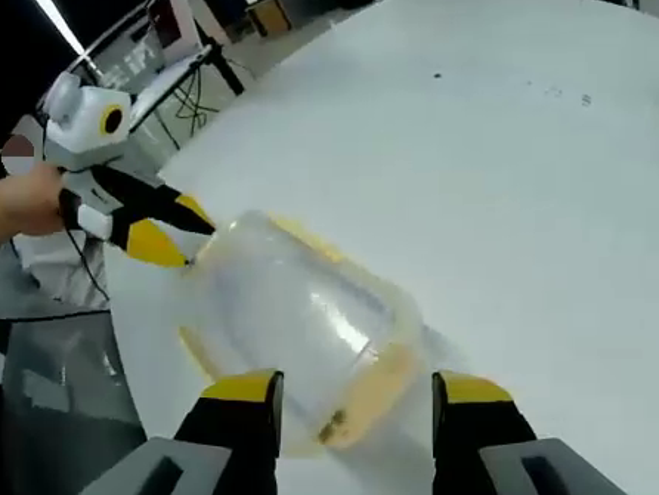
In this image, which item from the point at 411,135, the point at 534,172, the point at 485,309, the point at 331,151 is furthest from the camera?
the point at 331,151

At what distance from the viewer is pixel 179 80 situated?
57.4cm

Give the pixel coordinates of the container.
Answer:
[293,313]

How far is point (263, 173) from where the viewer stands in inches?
16.11

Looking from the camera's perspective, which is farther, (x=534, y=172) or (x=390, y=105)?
(x=390, y=105)

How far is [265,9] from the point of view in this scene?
364.9 centimetres

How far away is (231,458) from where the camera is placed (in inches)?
2.21

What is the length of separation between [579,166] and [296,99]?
1.498 ft

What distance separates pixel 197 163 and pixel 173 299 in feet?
0.989

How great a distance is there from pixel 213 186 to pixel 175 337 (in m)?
0.240

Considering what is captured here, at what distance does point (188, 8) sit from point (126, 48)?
17.121 feet

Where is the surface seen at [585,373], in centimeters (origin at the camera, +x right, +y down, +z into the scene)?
(16.0, 8.2, 13.7)

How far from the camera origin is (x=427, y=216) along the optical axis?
0.258 metres

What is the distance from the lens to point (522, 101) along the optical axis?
0.284 meters

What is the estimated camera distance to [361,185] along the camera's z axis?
1.032ft

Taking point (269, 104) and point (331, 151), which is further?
point (269, 104)

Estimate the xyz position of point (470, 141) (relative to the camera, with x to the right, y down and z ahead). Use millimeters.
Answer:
(143, -108, 284)

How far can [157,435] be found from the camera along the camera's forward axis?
0.826 feet
